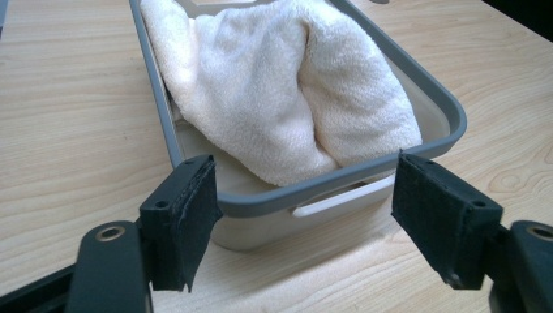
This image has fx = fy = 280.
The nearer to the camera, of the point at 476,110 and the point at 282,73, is the point at 282,73.
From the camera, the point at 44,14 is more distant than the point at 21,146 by 11.2 cm.
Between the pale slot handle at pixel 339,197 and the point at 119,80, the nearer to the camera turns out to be the pale slot handle at pixel 339,197.
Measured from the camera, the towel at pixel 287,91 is 16.2 cm away.
